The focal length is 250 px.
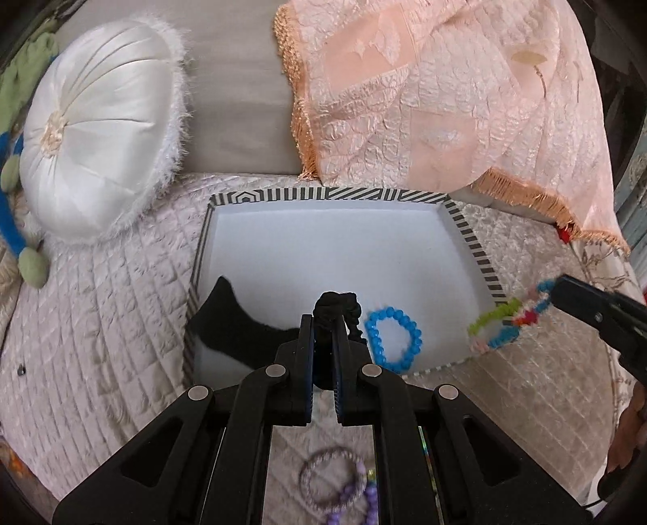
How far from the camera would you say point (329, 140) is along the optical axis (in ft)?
1.060

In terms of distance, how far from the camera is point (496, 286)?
0.239 metres

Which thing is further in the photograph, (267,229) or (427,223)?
(427,223)

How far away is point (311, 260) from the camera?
0.273 meters

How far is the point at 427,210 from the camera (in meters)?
0.340

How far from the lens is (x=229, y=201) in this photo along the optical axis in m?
0.290

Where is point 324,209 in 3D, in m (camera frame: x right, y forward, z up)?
(0.006, 0.320, 0.072)

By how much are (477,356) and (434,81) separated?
357mm

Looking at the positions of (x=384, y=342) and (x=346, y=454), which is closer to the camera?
(x=346, y=454)

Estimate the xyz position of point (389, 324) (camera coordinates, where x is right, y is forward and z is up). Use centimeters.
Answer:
(6.8, 23.7, -5.9)

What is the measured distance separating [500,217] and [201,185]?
53.6 centimetres

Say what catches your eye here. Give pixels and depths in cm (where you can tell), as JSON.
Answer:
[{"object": "tray", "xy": [473, 250], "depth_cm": 27.8}, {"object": "blue bracelet", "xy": [394, 339]}, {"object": "black scrunchie", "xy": [338, 309]}]

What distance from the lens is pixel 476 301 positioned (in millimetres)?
260

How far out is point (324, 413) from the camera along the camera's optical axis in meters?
0.186

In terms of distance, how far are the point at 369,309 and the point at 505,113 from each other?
34.9cm

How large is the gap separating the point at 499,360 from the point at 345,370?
9.98 inches

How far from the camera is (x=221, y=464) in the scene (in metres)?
0.040

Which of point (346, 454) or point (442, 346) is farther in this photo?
point (442, 346)
